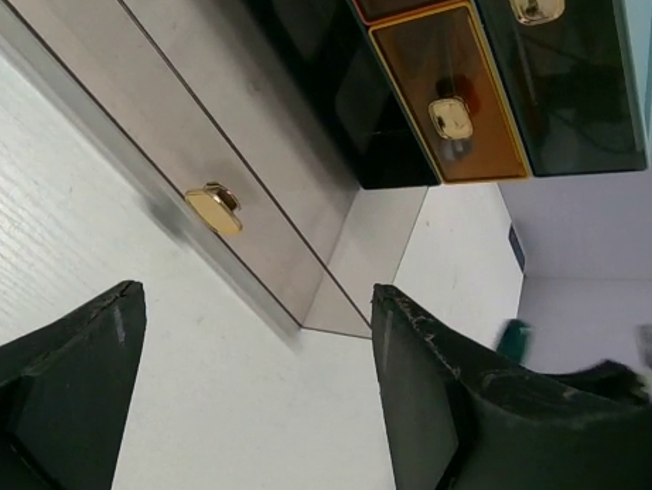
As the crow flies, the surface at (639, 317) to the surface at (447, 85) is 29.0 inches.
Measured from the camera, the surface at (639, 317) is 37.6 inches away.
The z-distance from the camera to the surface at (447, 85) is 15.7 inches.
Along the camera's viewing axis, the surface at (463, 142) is 17.3 inches out.
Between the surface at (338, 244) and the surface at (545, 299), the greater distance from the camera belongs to the surface at (545, 299).
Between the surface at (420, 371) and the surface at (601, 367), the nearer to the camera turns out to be the surface at (420, 371).
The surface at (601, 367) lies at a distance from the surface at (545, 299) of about 19.7 inches.
